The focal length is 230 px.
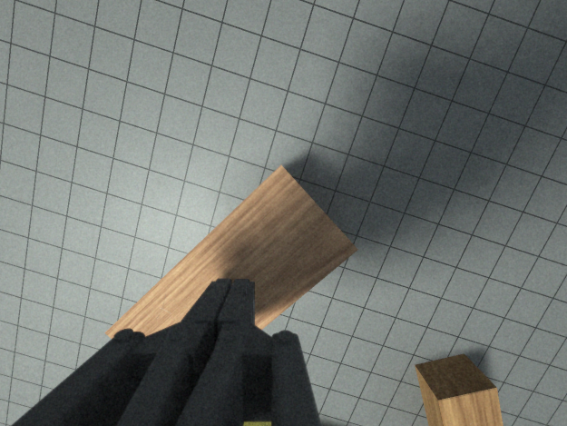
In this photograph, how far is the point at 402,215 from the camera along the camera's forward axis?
14.0 centimetres

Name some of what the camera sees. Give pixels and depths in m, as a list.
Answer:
- block (253, 249): 0.108 m

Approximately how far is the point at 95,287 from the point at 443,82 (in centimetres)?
24.3

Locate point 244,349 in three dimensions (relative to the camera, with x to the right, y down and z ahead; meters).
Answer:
(-0.011, 0.037, 0.064)

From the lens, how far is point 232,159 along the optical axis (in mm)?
136

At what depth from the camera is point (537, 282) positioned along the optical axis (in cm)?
14.7

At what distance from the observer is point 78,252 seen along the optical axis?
0.147m

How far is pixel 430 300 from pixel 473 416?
65mm

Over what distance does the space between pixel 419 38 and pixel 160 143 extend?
15.3 cm

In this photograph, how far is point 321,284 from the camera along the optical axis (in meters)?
0.149

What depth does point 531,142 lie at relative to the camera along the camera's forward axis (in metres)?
0.132

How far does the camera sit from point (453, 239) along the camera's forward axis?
0.468ft

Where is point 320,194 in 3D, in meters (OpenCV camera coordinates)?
(0.022, -0.011, 0.139)

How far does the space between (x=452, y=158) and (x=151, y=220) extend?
18.1 cm

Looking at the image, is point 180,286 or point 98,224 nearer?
point 180,286

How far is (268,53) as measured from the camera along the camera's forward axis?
126 mm

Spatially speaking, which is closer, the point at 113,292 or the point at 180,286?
the point at 180,286
